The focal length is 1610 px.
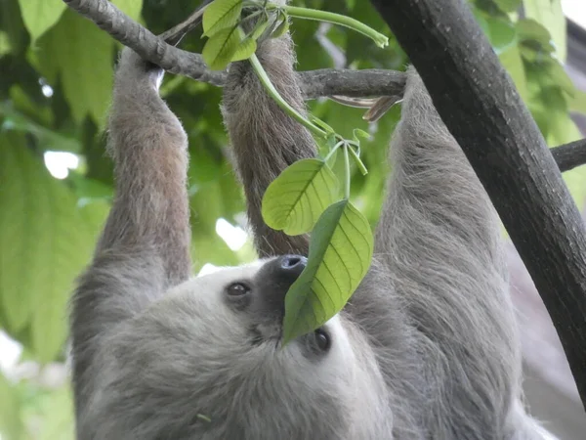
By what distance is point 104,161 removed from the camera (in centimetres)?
676

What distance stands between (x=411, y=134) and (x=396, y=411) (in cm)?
127

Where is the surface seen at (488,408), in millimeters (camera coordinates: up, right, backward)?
(-596, 621, -5121)

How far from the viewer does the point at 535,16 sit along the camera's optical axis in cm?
599

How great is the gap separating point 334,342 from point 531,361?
26.1ft

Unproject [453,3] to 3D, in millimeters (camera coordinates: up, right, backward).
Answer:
(391, 290, -2920)

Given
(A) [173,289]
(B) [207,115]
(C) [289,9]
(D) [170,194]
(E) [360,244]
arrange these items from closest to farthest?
(E) [360,244] → (C) [289,9] → (A) [173,289] → (D) [170,194] → (B) [207,115]

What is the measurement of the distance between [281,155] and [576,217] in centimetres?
246

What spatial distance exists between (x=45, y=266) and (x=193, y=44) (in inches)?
50.2

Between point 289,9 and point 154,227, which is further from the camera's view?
point 154,227

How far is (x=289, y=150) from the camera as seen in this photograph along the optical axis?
5.77 m

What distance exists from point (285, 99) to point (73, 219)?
2.89 ft

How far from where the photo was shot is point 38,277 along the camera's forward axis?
578 centimetres

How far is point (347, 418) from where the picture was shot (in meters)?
4.08

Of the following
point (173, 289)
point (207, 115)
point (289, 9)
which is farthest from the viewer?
point (207, 115)

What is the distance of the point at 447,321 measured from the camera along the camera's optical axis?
5.30 meters

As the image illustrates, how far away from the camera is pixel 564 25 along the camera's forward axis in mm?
5988

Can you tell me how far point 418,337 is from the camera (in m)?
5.32

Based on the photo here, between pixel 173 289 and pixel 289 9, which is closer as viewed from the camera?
pixel 289 9

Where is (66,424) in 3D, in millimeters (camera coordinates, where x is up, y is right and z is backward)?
(-937, -1035, -7395)

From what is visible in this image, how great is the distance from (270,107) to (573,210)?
8.23 ft

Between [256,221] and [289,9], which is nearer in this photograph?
[289,9]

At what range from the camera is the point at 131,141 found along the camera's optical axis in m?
5.70
